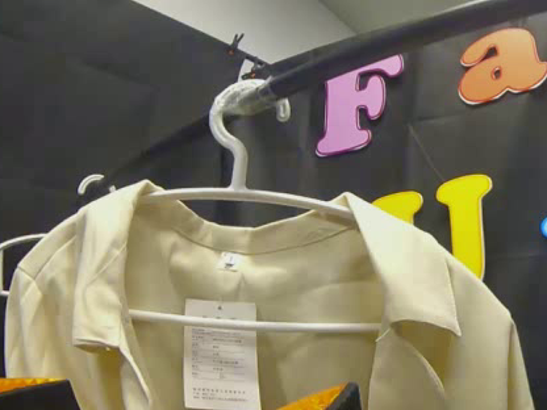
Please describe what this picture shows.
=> A pale garment hangs on a white hanger from a dark rail, in front of a black backdrop decorated with colourful letters.
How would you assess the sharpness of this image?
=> The image is somewhat soft, and the fine print is not clearly legible.
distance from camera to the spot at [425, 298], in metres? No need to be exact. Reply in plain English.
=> Estimated at 0.21 m.
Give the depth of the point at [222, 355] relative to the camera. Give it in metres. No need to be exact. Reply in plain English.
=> Maybe 0.28 m.
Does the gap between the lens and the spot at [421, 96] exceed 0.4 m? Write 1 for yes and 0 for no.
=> 1
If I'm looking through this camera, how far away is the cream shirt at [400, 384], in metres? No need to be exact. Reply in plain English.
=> I'd estimate 0.21 m.
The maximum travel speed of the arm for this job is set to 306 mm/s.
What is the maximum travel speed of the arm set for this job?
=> The maximum travel speed of the arm is set to 306 mm/s.
